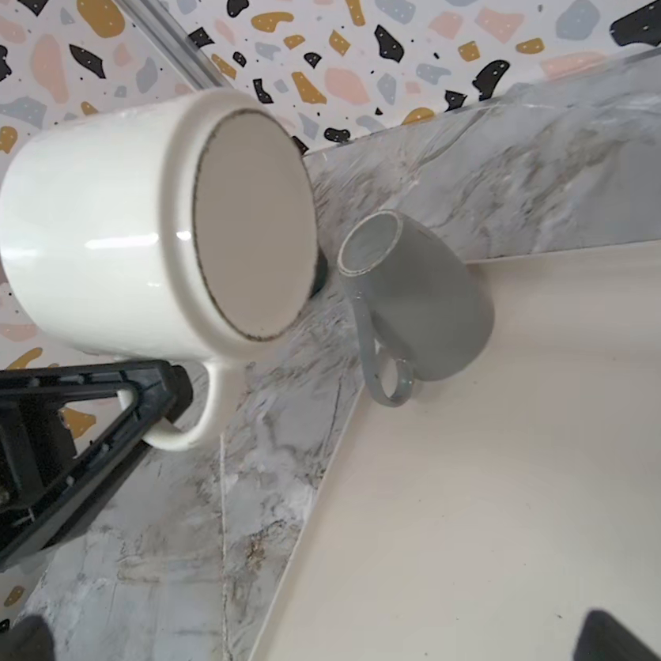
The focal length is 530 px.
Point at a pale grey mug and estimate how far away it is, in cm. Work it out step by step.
Location: (424, 310)
Edges: (396, 212), (438, 380)
Span in the image = √((438 − 396)² + (380 − 212)²) = 173 px
Real span ≈ 11.6 cm
Distance = focal length × real span ÷ span in the image = 530 × 11.6 ÷ 173 = 35.5 cm
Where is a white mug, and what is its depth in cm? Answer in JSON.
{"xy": [155, 220], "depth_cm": 14.2}
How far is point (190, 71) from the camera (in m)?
0.75
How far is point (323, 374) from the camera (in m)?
0.48
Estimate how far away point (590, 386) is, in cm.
30.9
